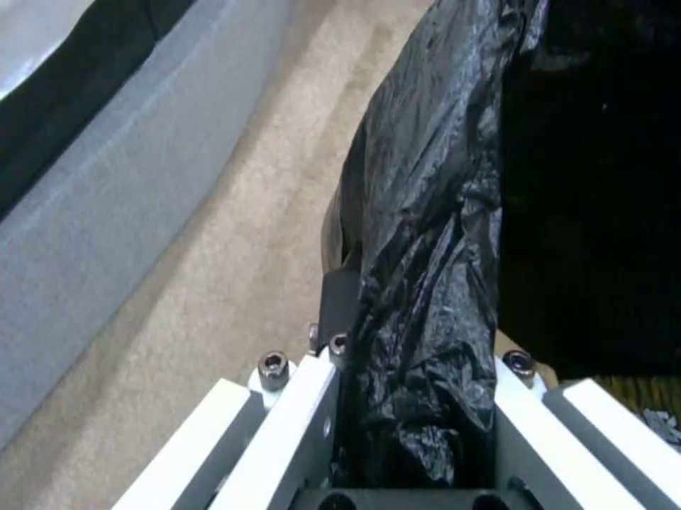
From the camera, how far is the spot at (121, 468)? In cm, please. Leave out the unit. 39.7
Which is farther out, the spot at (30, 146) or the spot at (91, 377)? spot at (91, 377)
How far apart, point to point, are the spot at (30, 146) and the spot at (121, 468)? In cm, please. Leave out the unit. 27.5
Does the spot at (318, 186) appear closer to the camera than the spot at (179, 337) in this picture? No.
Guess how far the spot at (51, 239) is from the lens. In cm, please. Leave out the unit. 33.7
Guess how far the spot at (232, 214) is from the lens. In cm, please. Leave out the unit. 55.3
